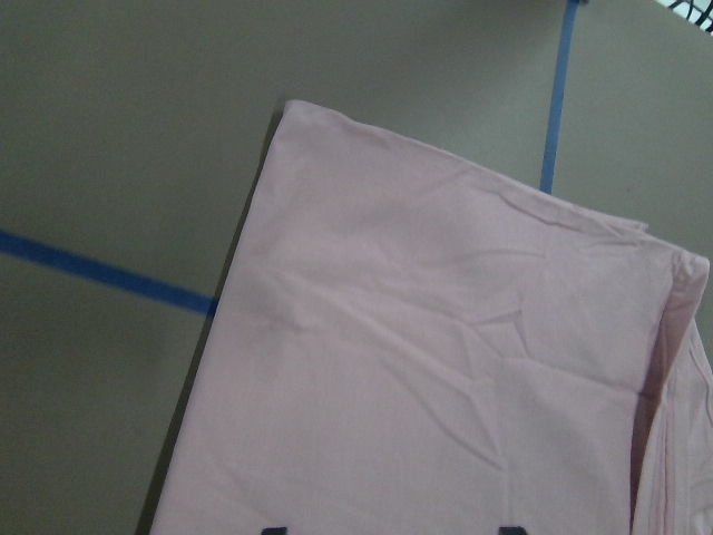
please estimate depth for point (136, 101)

26.6 centimeters

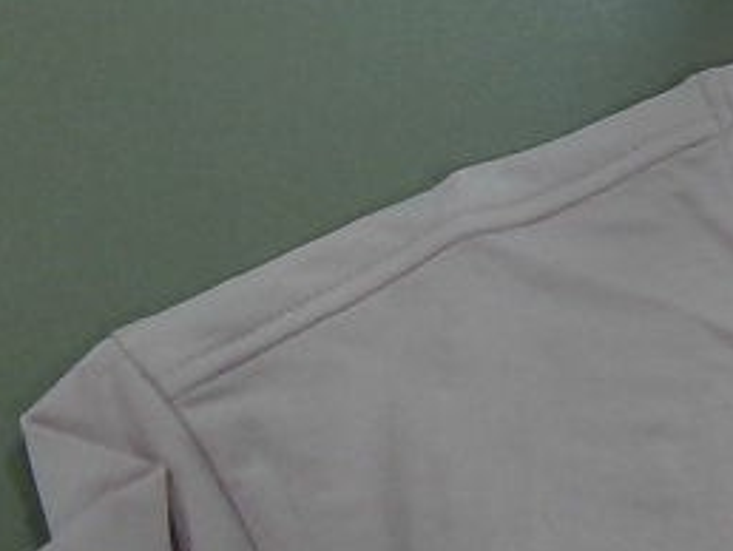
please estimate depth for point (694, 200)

26.5 centimeters

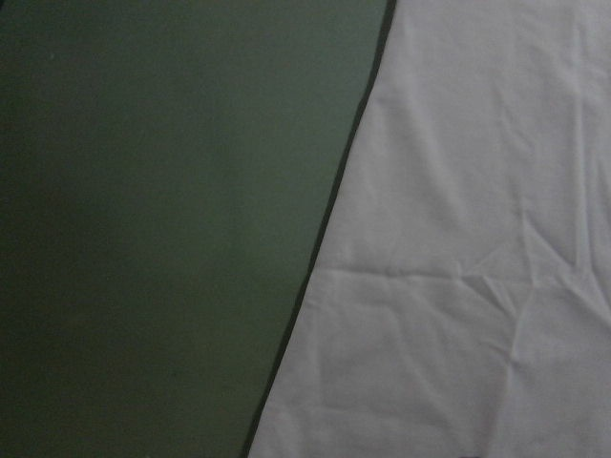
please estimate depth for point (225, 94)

19.0 centimeters

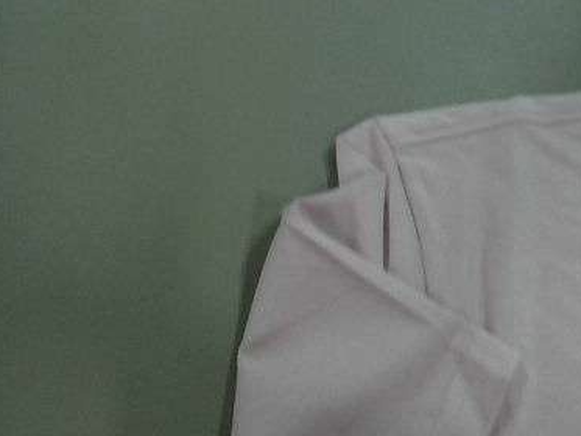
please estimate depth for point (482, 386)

27.2 centimeters

